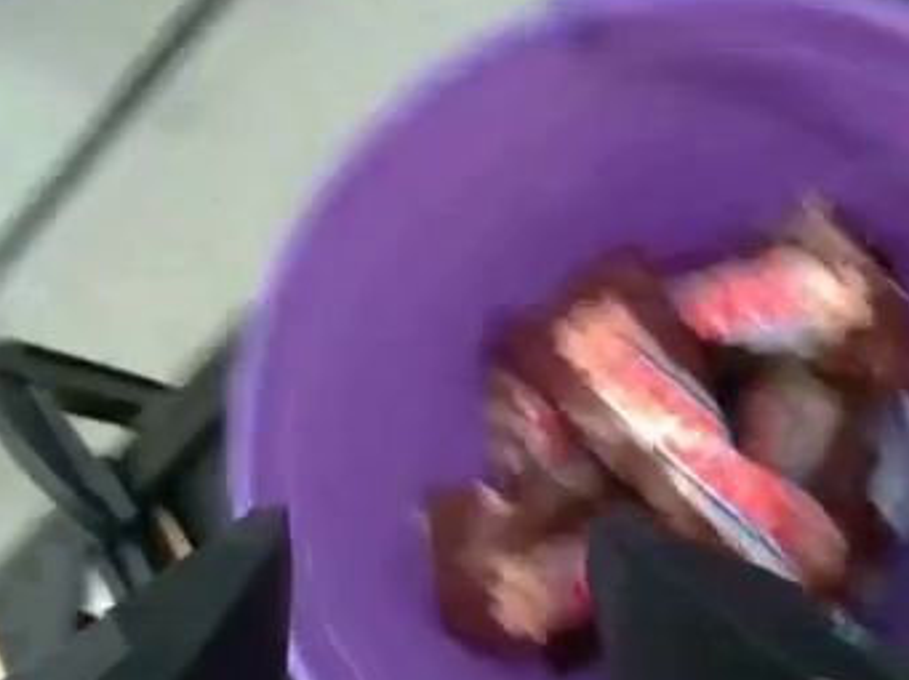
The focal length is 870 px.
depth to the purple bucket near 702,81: 15.8 cm.
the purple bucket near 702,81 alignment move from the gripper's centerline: Right 5.2 cm / up 5.8 cm.
